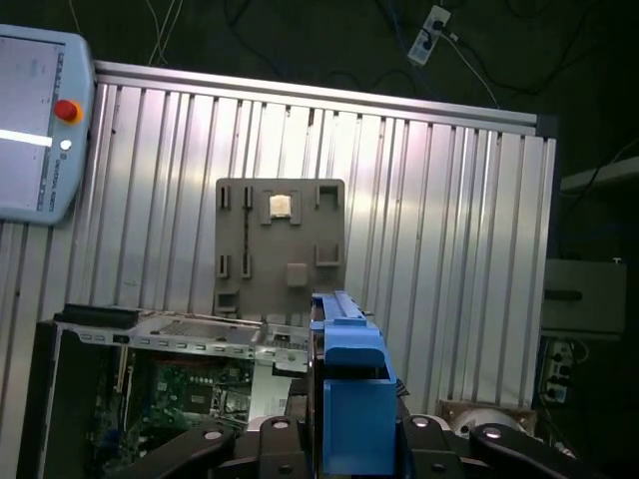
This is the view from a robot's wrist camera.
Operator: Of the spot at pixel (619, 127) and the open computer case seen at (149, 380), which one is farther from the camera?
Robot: the spot at pixel (619, 127)
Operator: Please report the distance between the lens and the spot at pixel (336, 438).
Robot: 11.2cm
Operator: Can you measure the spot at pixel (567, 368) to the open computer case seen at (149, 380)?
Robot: 150.0cm
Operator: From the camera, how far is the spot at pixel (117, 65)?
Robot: 64.5cm
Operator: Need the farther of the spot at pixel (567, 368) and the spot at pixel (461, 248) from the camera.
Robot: the spot at pixel (567, 368)
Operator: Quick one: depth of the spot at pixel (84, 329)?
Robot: 46.2cm
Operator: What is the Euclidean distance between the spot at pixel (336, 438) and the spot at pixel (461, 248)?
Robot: 59.4cm
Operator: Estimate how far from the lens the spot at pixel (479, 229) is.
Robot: 65.9cm
